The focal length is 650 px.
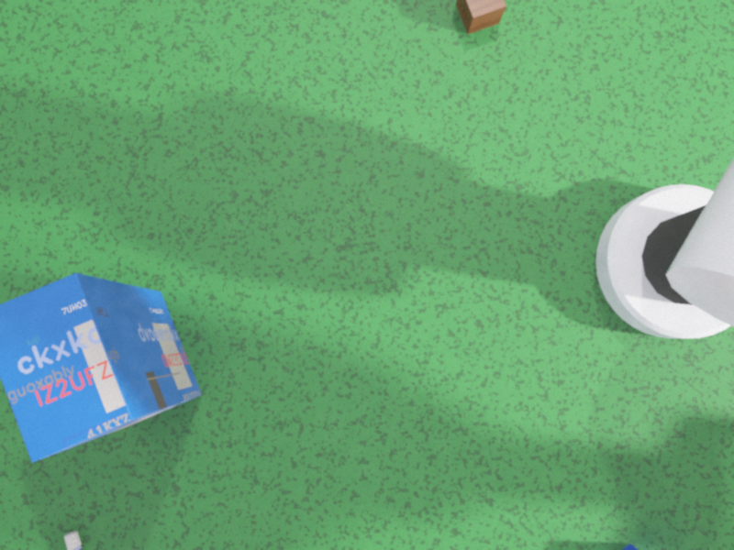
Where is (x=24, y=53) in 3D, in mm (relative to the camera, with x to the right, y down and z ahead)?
(-311, -201, 590)

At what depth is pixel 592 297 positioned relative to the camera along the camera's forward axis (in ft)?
1.874

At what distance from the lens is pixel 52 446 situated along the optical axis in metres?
0.390

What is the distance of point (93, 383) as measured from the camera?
394 millimetres

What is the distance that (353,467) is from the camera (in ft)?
1.825

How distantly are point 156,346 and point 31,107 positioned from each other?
0.869ft

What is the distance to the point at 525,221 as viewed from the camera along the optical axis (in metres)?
0.577

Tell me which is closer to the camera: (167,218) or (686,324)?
(686,324)

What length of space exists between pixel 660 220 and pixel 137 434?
1.569ft

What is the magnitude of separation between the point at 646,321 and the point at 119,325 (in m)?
0.409

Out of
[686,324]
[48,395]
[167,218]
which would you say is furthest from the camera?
[167,218]

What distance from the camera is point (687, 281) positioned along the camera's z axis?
16.76 inches

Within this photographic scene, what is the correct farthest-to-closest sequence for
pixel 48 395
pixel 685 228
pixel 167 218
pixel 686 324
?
pixel 167 218
pixel 686 324
pixel 685 228
pixel 48 395

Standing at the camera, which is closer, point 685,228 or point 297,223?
point 685,228

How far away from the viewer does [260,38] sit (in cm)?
59.2

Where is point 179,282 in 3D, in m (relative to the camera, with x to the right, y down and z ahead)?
(-0.165, 0.007, 0.571)

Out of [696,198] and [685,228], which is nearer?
[685,228]

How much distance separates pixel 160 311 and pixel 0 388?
6.29 inches

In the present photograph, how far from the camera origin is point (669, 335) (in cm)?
53.7

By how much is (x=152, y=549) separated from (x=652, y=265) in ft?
1.561

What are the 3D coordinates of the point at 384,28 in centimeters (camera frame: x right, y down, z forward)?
(1.6, -22.5, 59.4)

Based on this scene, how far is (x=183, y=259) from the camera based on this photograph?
1.878 feet

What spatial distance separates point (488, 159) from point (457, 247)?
0.276ft
